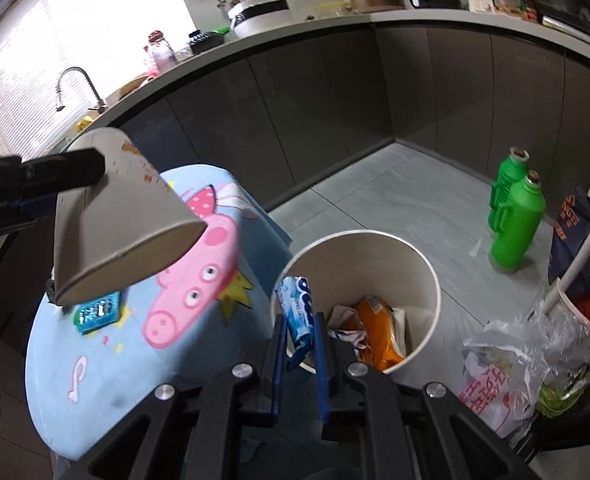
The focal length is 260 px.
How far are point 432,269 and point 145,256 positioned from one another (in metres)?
0.271

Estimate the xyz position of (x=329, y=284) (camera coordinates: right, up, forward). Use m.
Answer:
(0.055, -0.069, 0.393)

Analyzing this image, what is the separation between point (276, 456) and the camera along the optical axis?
0.518 metres

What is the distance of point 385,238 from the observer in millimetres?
317

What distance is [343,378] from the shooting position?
0.246 ft

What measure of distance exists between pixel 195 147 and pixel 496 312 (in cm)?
121.1

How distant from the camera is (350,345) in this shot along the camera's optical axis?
94 millimetres

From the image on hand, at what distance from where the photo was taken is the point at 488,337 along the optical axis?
1.560 ft

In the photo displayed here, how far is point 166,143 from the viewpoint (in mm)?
830

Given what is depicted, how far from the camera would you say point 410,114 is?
1.139 metres

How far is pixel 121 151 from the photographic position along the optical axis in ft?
0.347

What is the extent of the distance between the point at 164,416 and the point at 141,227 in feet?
0.246

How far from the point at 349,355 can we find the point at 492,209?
0.947 m

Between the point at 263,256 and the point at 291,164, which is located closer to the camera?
the point at 263,256

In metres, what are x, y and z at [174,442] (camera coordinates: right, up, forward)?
(-0.035, -0.057, 0.049)

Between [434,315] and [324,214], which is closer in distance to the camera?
[434,315]

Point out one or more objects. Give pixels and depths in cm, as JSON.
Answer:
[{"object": "bin", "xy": [356, 295], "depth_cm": 42.6}, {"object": "wrapper", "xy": [298, 312], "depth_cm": 11.8}, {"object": "table", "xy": [106, 379], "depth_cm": 17.1}]

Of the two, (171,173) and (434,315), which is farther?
(171,173)
